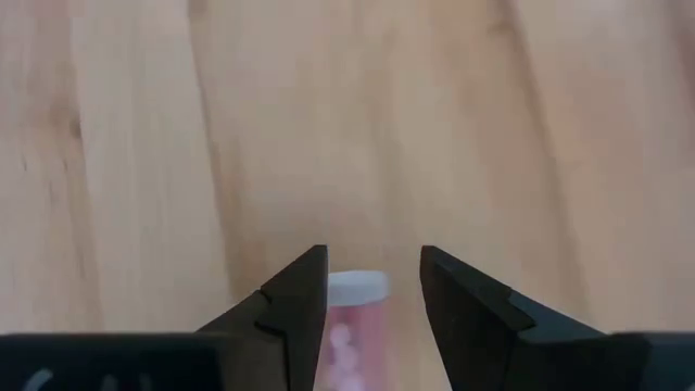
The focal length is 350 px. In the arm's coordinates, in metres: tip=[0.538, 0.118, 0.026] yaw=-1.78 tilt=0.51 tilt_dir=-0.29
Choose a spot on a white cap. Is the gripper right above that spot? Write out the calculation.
White cap: pixel (358, 287)
Where the gripper would land: (371, 255)
Gap right in the picture ≈ -0.006 m
Gap up in the picture ≈ -0.011 m
Picture right, in the arm's axes = (cos(yaw), sin(yaw)) = (cos(-1.78), sin(-1.78)) = (-0.208, -0.978)
Picture up, in the arm's axes = (-sin(yaw), cos(yaw)) = (0.978, -0.208)
Move = gap right × picture right + gap up × picture up = -0.006 × (-0.208, -0.978) + (-0.011) × (0.978, -0.208) = (-0.010, 0.008) m
Goal = tip + move = (0.538, 0.118) + (-0.010, 0.008) = (0.528, 0.126) m
Length of the move = √((-0.010)² + 0.008²) = 0.013 m
Lined up (within 0.02 m)? 0.013 < 0.02, so yes
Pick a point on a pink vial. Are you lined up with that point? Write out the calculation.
Pink vial: pixel (353, 347)
Where the gripper would land: (371, 255)
Gap right in the picture ≈ -0.007 m
Gap up in the picture ≈ -0.034 m
Picture right, in the arm's axes = (cos(yaw), sin(yaw)) = (cos(-1.78), sin(-1.78)) = (-0.208, -0.978)
Picture up, in the arm's axes = (-sin(yaw), cos(yaw)) = (0.978, -0.208)
Move = gap right × picture right + gap up × picture up = -0.007 × (-0.208, -0.978) + (-0.034) × (0.978, -0.208) = (-0.032, 0.014) m
Goal = tip + move = (0.538, 0.118) + (-0.032, 0.014) = (0.506, 0.132) m
Length of the move = √((-0.032)² + 0.014²) = 0.035 m
Lined up (within 0.02 m)? 0.035 ≥ 0.02, so no
